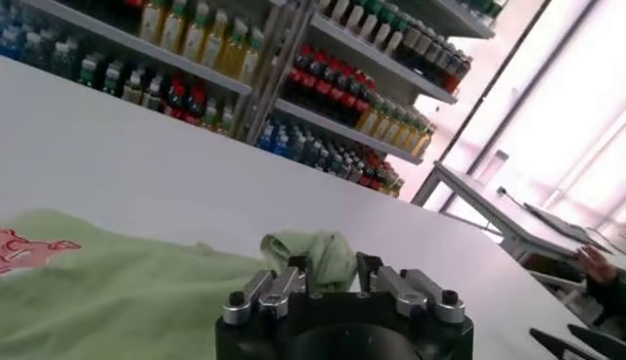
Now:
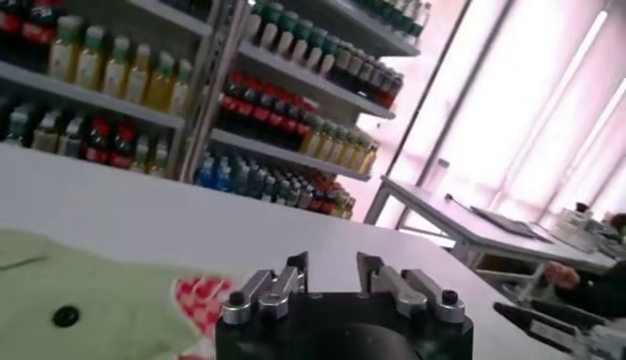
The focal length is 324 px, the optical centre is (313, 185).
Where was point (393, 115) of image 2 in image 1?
[455, 100]
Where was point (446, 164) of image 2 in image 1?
[505, 157]
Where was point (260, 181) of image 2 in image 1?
[314, 152]
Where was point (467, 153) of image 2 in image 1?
[527, 146]
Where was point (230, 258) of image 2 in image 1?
[308, 221]
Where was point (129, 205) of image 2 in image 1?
[226, 165]
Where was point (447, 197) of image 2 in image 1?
[500, 190]
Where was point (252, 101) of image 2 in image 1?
[317, 74]
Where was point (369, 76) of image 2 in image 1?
[435, 57]
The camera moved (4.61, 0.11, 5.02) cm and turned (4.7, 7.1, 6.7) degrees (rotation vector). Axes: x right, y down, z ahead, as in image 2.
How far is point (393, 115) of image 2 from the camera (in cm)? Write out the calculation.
In image 1: (455, 100)
Lens distortion: small
With the camera's turn undone = (455, 100) rotated by (-4.7, -7.1, -6.7) degrees = (399, 118)
Shift in x = 399 − 393 = 6 px, too small to triangulate
Depth by eye ≈ 171.0 cm
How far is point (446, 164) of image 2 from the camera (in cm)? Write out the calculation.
In image 1: (505, 157)
Lens distortion: small
With the camera's turn undone = (505, 157) rotated by (-4.7, -7.1, -6.7) degrees = (451, 166)
Shift in x = 451 − 446 = 5 px, too small to triangulate
Depth by eye ≈ 164.0 cm
